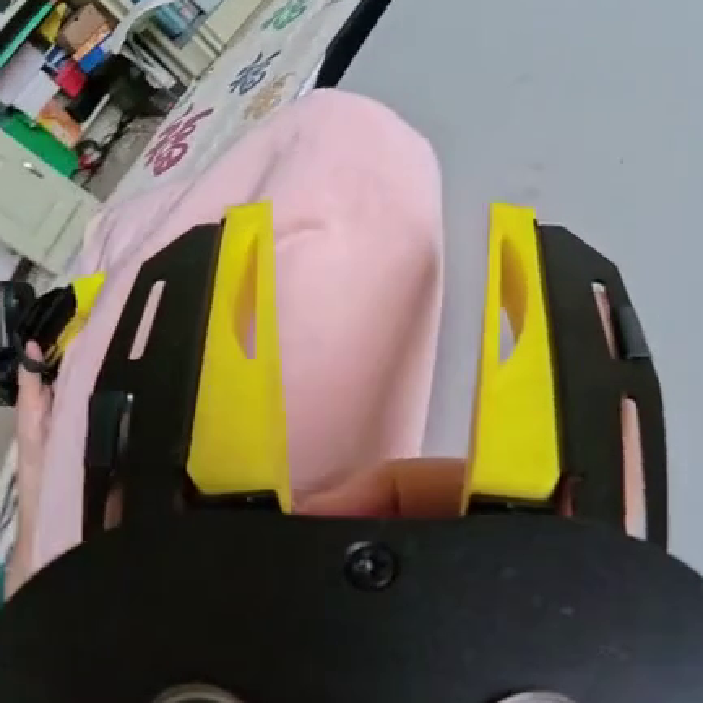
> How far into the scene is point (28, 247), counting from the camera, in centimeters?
Approx. 234 centimeters
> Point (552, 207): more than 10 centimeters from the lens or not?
Yes
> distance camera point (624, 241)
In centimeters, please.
Approx. 21 centimeters
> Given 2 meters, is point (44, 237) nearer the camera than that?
No
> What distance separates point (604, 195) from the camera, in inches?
Approx. 9 inches
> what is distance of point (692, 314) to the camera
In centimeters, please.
Approx. 18 centimeters
